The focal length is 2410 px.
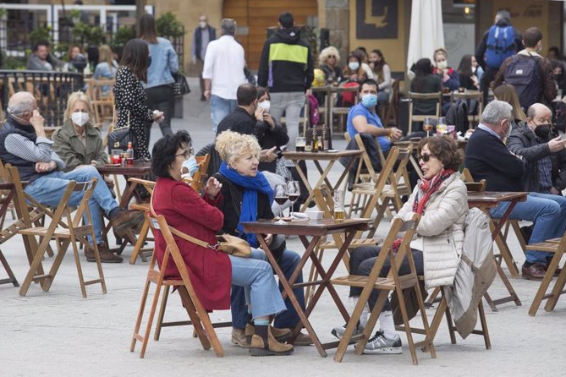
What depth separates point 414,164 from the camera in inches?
917

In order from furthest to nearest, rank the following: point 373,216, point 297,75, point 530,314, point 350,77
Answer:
point 350,77, point 297,75, point 373,216, point 530,314

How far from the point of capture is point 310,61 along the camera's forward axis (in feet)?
99.3

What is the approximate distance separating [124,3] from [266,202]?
145 ft

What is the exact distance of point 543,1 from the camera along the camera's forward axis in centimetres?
4791

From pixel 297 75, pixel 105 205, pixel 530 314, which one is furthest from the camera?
pixel 297 75

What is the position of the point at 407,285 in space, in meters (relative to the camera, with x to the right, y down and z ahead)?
(0.67, 0.53, 13.08)

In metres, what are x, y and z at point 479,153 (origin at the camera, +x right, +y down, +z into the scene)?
(1.47, -0.26, 18.05)

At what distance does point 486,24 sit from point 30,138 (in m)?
30.3

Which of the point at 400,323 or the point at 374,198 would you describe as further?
the point at 374,198

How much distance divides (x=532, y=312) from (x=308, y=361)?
3.04 metres

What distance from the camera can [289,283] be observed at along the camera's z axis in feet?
43.6

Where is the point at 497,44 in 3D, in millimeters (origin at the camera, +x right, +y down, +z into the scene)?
(2985, -2011, 33627)

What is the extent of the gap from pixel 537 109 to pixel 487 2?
29.4 metres

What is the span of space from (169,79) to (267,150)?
7869mm

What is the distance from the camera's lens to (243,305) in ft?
45.0

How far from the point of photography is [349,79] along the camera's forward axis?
3956cm

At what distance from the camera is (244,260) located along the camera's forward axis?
1328cm

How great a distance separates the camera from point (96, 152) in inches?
815

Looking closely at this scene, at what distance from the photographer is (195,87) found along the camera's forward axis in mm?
51902

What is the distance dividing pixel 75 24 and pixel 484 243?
36.7 m

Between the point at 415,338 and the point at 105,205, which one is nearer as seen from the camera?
the point at 415,338

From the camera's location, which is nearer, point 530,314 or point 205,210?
point 205,210
